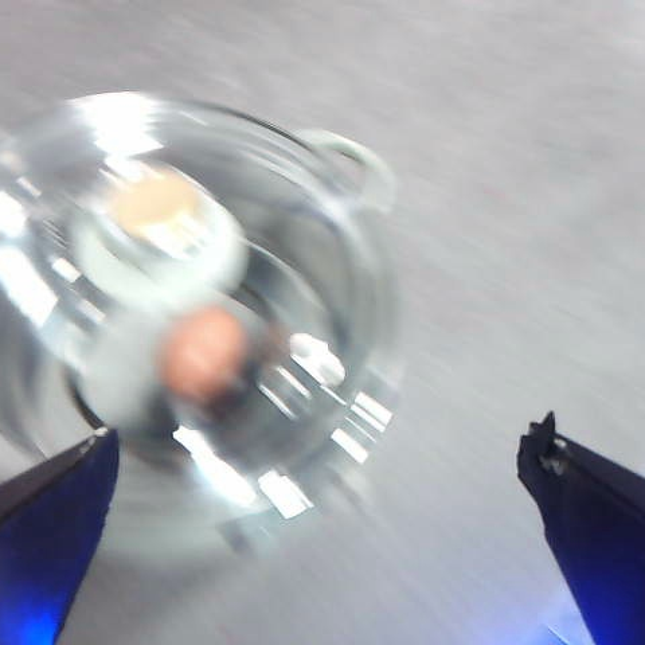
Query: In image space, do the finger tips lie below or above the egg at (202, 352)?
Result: Below.
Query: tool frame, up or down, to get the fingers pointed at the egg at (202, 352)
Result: down
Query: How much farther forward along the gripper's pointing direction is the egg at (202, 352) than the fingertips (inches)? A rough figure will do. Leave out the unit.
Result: 7
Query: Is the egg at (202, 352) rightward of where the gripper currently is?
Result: No.
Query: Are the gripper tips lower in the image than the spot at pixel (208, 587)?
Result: No.
